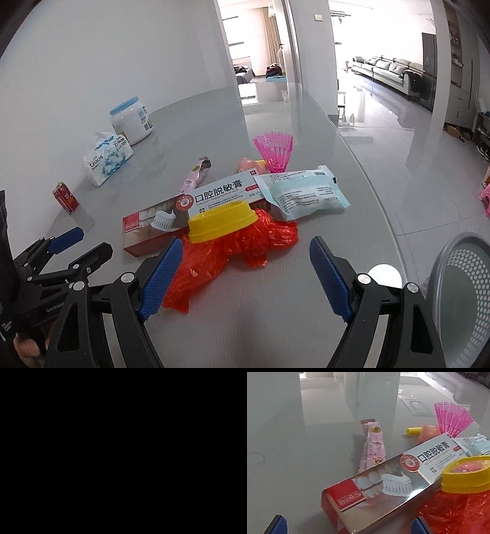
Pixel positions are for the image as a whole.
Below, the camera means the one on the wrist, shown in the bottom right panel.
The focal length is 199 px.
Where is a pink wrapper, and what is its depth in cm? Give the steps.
Position in the image: (375, 448)
Opposite edges: (363, 446), (384, 448)
Apparent size = sqrt((384 - 363)^2 + (448 - 446)^2) = 21 px
True size ≈ 3.0 cm
Distance = focal length * true size / apparent size = 199 * 3.0 / 21 = 28.4 cm
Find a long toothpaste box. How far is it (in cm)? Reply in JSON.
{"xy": [382, 490], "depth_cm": 19.5}
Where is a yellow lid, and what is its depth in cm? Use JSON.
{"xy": [470, 475], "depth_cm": 16.6}
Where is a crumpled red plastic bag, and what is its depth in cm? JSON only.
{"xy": [475, 518], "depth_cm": 14.3}
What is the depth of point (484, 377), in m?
3.286
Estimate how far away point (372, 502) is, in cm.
18.4
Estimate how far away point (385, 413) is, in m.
0.402
